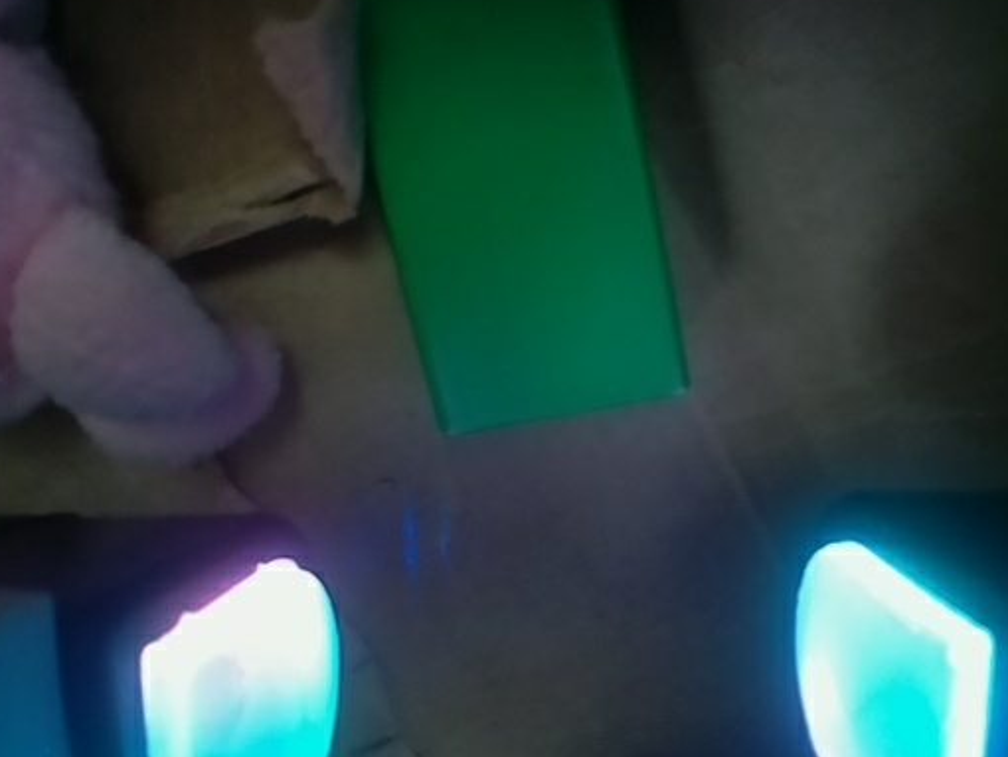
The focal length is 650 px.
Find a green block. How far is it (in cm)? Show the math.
Position in the image: (512, 139)
Edges: (370, 145), (630, 95)
Size in the image = √((630 - 370)² + (145 - 95)²) = 265 px
Physical size ≈ 3.0 cm
Depth = focal length × physical size / size in the image = 650 × 3.0 / 265 = 7.4 cm
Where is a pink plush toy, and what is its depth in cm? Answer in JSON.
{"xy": [44, 269], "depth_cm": 5.4}
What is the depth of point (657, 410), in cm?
9.3
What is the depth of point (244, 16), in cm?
7.5
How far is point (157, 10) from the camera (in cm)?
7.5
